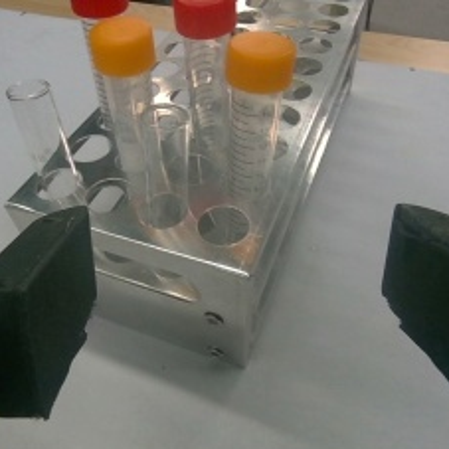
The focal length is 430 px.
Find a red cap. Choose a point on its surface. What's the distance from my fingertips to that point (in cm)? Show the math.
Where the fingertips would meet: at (243, 270), depth ≈ 11.2 cm
Red cap: at (202, 22), depth ≈ 13.6 cm
Forward = object depth - fingertip depth = 13.6 - 11.2 = 2.4 cm
Right of the fingertips ≈ -1.1 cm
Down from the fingertips ≈ -7.7 cm
Straight-line distance = sqrt(forward^2 + right^2 + down^2) = sqrt(2.4^2 + (-1.1)^2 + (-7.7)^2) = 8.1 cm
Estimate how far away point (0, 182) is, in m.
0.285
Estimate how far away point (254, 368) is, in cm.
19.4
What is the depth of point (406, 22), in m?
1.834
